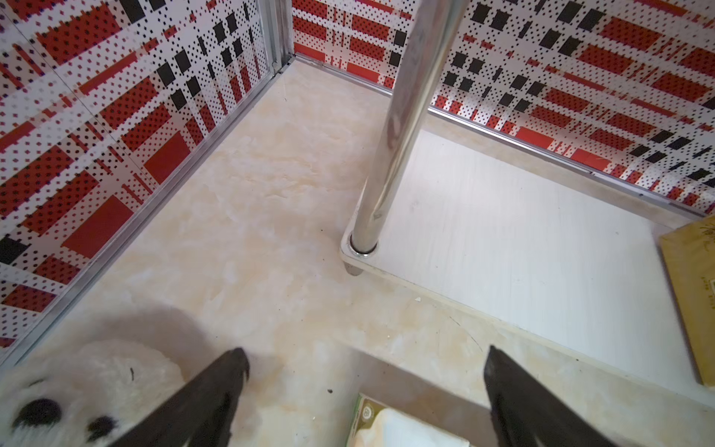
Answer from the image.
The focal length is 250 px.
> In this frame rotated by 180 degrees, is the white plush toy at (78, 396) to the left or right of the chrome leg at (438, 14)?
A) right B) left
A) right
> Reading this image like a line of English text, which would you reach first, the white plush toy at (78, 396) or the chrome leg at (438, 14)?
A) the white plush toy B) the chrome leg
A) the white plush toy
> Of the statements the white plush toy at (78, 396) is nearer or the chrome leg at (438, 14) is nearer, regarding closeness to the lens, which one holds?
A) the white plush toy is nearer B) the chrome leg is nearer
B) the chrome leg is nearer
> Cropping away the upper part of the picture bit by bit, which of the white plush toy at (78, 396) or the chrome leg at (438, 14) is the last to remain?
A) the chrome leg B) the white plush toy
B) the white plush toy
